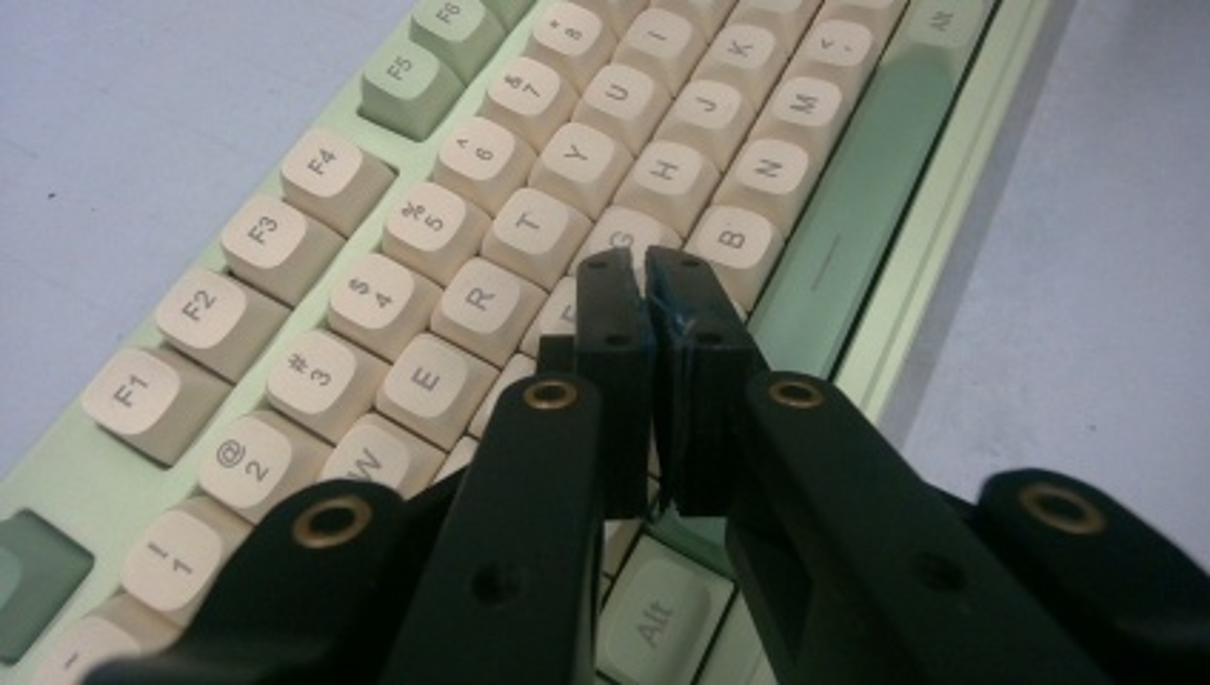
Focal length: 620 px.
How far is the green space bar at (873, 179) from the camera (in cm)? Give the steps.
Physical size ≈ 1.8 cm
Endpoints: (831, 160), (911, 196)
Size in the image = sqrt((911 - 831)^2 + (196 - 160)^2) = 88 px
Depth = focal length * physical size / size in the image = 620 * 1.8 / 88 = 12.7 cm
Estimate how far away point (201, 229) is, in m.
0.177
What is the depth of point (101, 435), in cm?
12.0
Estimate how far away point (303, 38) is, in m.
0.205
